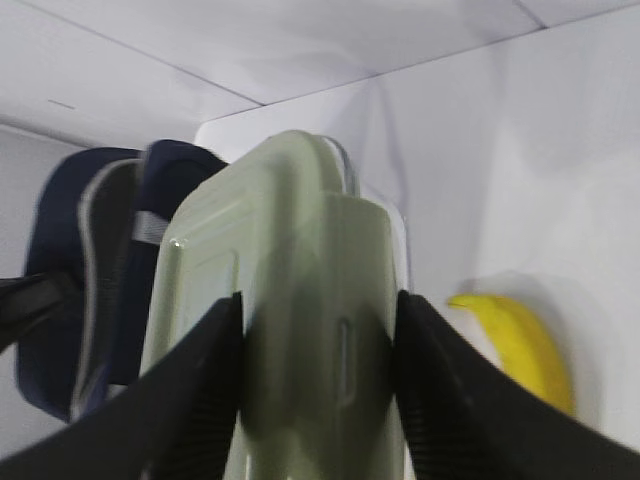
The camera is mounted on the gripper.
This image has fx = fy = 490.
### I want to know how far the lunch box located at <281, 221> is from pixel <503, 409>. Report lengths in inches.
2.4 inches.

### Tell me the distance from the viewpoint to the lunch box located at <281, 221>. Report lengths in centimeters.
11.3 centimeters.

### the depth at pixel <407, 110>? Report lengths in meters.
0.468 meters.

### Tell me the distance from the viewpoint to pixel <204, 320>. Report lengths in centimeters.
10.1 centimeters.

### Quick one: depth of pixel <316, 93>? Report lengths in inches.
23.1 inches.

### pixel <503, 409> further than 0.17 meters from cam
No.

